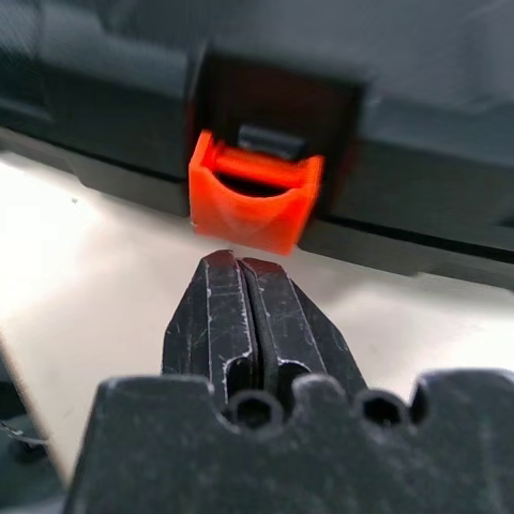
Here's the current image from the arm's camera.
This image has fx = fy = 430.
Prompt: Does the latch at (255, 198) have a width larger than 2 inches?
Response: no

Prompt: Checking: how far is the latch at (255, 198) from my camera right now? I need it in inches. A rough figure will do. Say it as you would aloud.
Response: three inches

